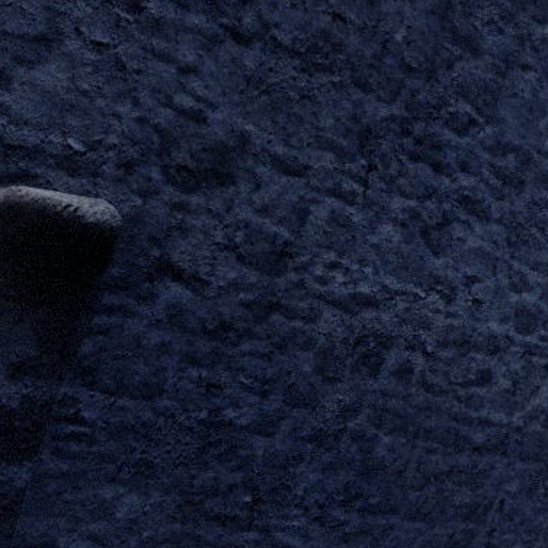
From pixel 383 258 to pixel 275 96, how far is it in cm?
98

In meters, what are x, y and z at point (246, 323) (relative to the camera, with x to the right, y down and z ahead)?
(-0.14, 0.26, 2.31)

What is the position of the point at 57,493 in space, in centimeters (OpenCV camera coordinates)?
(-97, 99, 201)

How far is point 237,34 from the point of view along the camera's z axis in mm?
2228

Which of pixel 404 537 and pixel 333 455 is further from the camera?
pixel 404 537

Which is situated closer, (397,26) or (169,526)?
(169,526)

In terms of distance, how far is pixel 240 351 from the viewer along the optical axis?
7.56ft

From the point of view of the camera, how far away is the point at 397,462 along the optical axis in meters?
2.72

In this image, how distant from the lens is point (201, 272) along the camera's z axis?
2214 millimetres

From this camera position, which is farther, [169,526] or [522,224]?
[522,224]

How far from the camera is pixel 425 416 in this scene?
277 centimetres

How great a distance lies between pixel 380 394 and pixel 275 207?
1.23 m

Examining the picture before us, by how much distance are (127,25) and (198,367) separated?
58.0 inches

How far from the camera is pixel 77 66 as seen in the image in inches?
78.3

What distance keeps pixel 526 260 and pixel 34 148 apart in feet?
9.24

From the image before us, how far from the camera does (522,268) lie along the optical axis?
2.99m

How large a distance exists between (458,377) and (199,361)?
1.67 meters

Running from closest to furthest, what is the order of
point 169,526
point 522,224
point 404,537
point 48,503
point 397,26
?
1. point 48,503
2. point 169,526
3. point 397,26
4. point 404,537
5. point 522,224

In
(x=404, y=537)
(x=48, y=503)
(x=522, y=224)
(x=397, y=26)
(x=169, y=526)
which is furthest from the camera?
(x=522, y=224)

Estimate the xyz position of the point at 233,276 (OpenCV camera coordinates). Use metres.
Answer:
(-0.19, 0.03, 2.27)

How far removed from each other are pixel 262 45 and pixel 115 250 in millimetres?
1198

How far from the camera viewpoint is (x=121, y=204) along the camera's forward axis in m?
2.07

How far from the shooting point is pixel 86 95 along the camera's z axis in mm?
2002
